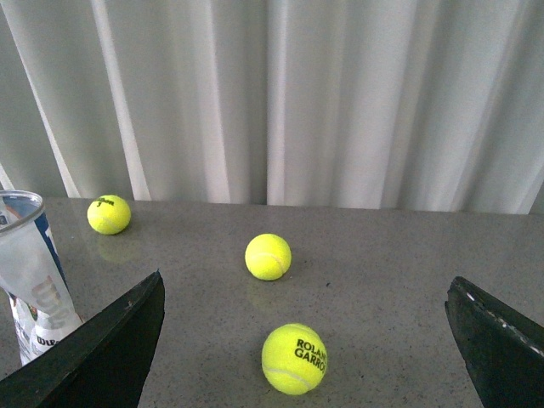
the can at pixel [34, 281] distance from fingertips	245 millimeters
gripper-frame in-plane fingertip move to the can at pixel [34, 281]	189 millimeters to the left / 106 millimeters down
